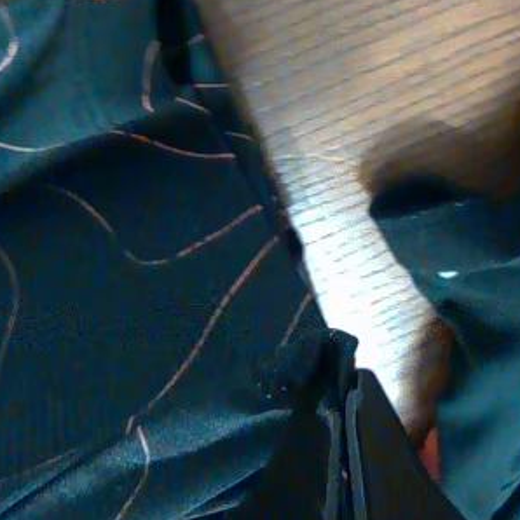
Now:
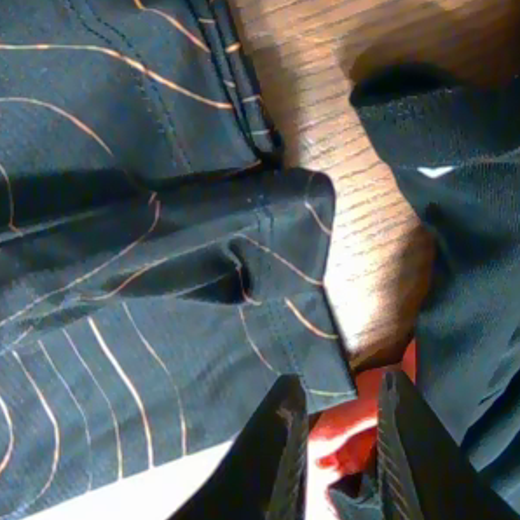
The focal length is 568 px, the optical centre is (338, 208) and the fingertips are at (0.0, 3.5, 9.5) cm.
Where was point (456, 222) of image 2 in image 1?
[471, 316]
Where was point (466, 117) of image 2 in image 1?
[475, 228]
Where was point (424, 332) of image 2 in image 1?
[444, 422]
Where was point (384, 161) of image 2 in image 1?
[402, 264]
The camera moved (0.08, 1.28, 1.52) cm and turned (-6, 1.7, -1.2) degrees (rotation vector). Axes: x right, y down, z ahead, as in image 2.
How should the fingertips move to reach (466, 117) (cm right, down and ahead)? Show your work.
Match in image 1: (475, 228)
Lens distortion: small
With the camera's turn undone = (475, 228) rotated by (6, -1.7, 1.2) degrees = (458, 171)
Disparity in y = 171 - 117 = 54 px
Pixels from centre = 171 - 208 = -37 px
Depth = (focal length · move down - pixels from centre · move ahead) / disparity = (568 · 1.28 - (-37) · 1.52) / 54 = (727.04 - (-56.24)) / 54 = 783.28 / 54 = 14.5 cm
Right of the camera = (x - centre x) · depth / focal length = (466 - 338) · 14.5 / 568 = 3.3 cm
Down from the camera = (y - centre y) · depth / focal length = (117 - 208) · 14.5 / 568 = -2.3 cm
Offset = (right, down, depth) - fingertips = (3.3, -2.3, 14.5) - (0.0, 3.5, 9.5) = (3.3, -5.8, 5.0) cm
Would closing now pinch that exact spot? no
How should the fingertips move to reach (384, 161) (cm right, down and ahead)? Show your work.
Match in image 1: (402, 264)
Lens distortion: small
With the camera's turn undone = (402, 264) rotated by (6, -1.7, 1.2) degrees = (384, 205)
Disparity in y = 205 - 161 = 44 px
Pixels from centre = 205 - 208 = -3 px
Depth = (focal length · move down - pixels from centre · move ahead) / disparity = (568 · 1.28 - (-3) · 1.52) / 44 = (727.04 - (-4.56)) / 44 = 731.6 / 44 = 16.6 cm
Right of the camera = (x - centre x) · depth / focal length = (384 - 338) · 16.6 / 568 = 1.3 cm
Down from the camera = (y - centre y) · depth / focal length = (161 - 208) · 16.6 / 568 = -1.4 cm
Offset = (right, down, depth) - fingertips = (1.3, -1.4, 16.6) - (0.0, 3.5, 9.5) = (1.3, -4.9, 7.1) cm
Would closing now pinch that exact spot? no
